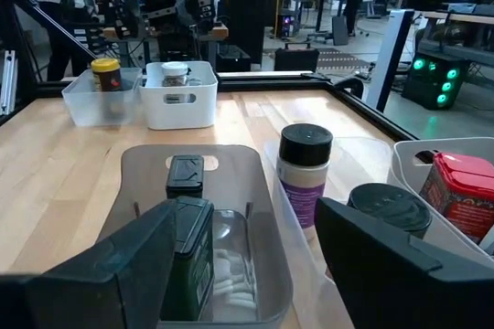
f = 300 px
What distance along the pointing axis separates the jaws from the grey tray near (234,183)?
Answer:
21 centimetres
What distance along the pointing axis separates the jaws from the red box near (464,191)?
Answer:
12 centimetres
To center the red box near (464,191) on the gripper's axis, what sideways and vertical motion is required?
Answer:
20 centimetres to the right and 5 centimetres down
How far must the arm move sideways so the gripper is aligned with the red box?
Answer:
20 centimetres to the right
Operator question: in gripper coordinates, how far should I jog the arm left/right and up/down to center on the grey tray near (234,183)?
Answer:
1 centimetre to the right, 8 centimetres down
